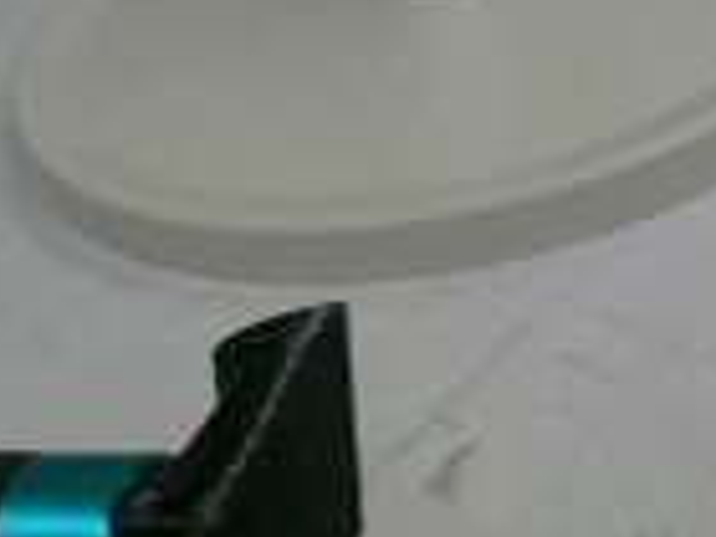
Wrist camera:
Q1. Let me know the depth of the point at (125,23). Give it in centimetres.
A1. Somewhere near 29.3 centimetres.

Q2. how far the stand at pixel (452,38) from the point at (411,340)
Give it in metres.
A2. I'd say 0.084 metres.

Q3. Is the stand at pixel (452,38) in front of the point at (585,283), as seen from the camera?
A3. no

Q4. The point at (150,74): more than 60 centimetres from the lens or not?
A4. no

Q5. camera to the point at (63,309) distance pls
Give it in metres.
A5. Estimated at 0.222 metres.

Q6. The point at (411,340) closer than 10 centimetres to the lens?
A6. no

